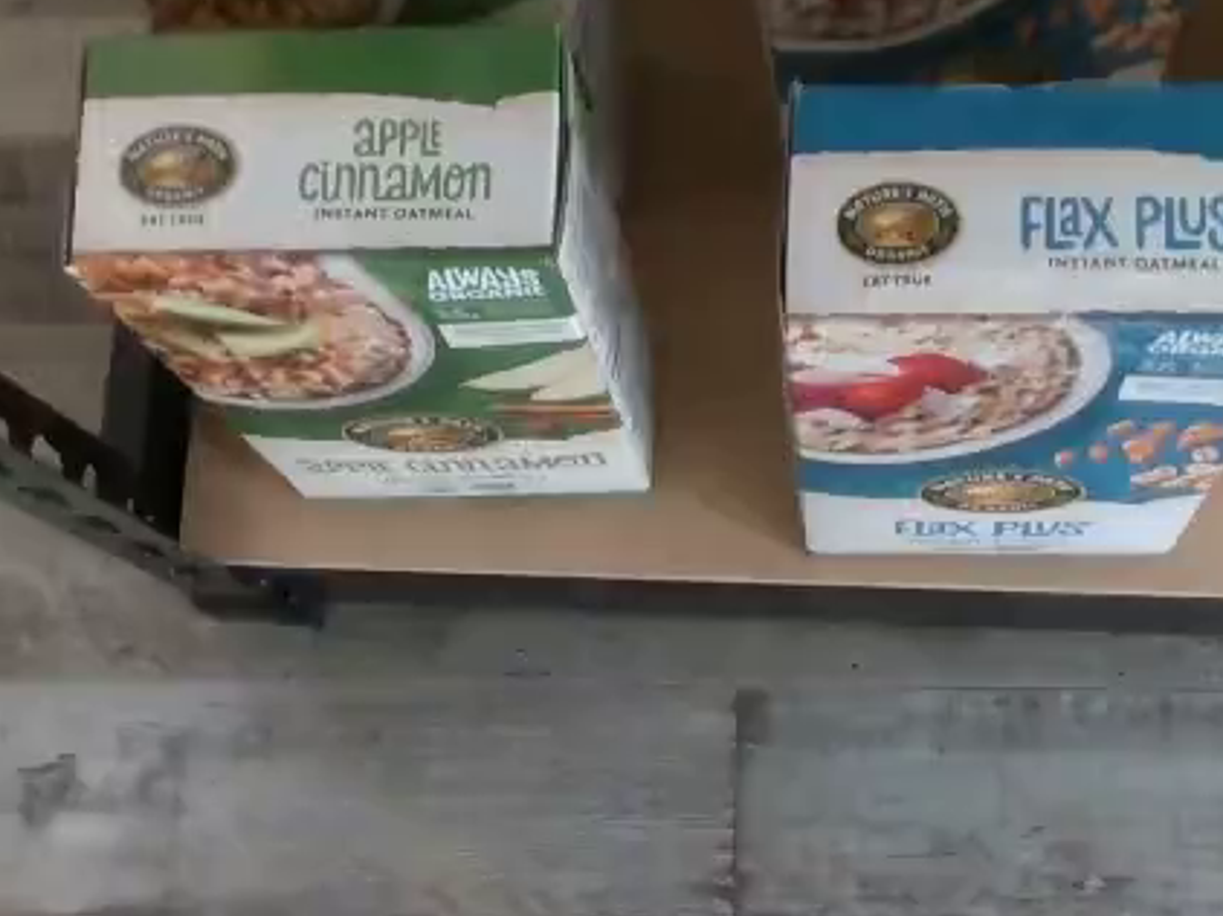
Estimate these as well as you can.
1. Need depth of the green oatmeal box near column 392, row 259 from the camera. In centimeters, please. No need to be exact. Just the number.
43
